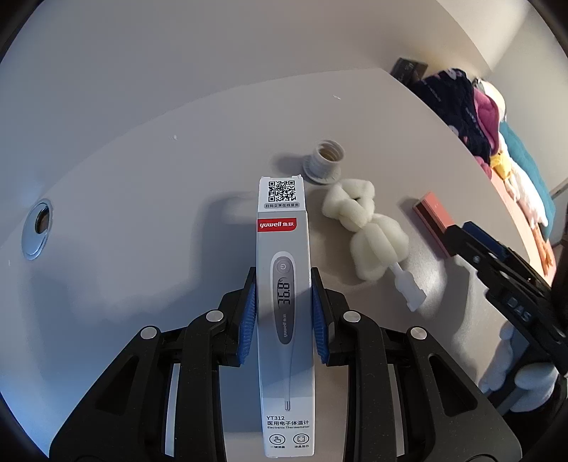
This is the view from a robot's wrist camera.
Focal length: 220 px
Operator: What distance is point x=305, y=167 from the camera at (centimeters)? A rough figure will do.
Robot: Around 17 centimeters.
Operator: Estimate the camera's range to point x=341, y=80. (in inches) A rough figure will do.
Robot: Its depth is about 10 inches.
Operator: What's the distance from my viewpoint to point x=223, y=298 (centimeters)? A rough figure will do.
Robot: Its depth is about 9 centimeters.
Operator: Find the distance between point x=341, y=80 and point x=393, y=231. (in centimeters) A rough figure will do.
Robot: That's roughly 25 centimeters.
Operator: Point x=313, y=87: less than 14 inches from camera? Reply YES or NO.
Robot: YES
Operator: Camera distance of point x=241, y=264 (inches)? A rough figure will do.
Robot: 5 inches.
